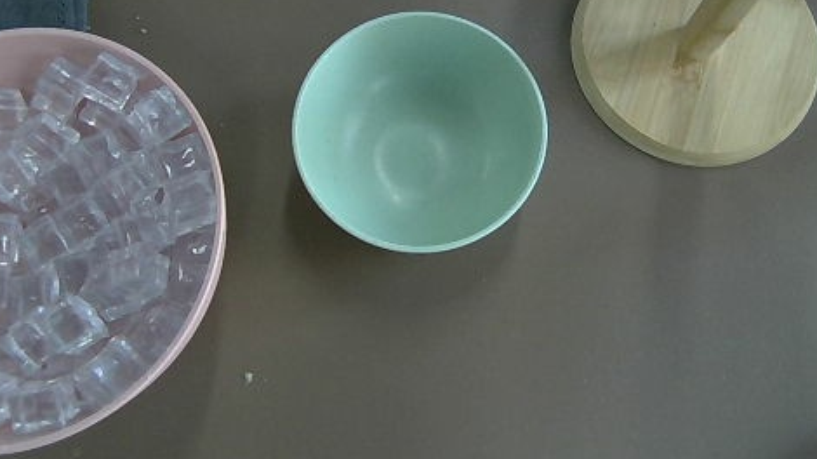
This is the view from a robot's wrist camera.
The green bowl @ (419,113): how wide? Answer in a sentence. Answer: Side to side, the width of the green bowl @ (419,113) is about 13.4 centimetres.
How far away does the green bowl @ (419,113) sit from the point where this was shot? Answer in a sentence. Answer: Seen from the camera, the green bowl @ (419,113) lies at a depth of 46.9 centimetres.
